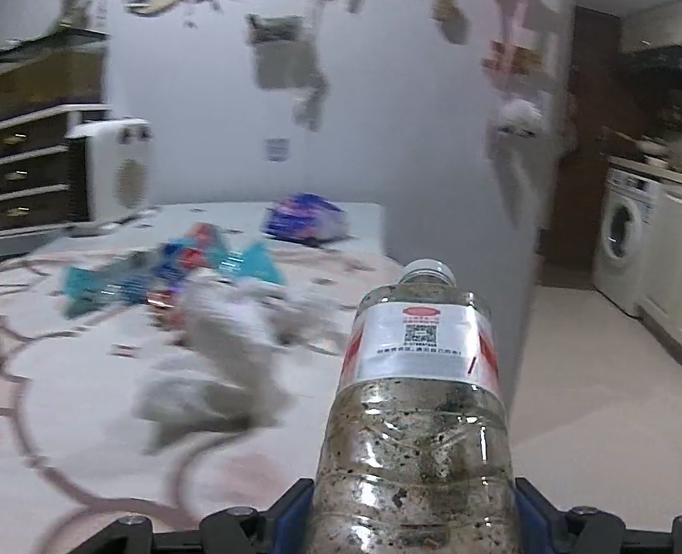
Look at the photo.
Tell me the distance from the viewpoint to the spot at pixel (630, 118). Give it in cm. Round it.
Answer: Approximately 290cm.
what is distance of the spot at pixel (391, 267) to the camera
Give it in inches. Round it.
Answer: Approximately 26in.
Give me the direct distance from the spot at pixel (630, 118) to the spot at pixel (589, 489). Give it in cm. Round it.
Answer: Approximately 275cm.
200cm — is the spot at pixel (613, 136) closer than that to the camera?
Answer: No.
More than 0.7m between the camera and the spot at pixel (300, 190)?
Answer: Yes.
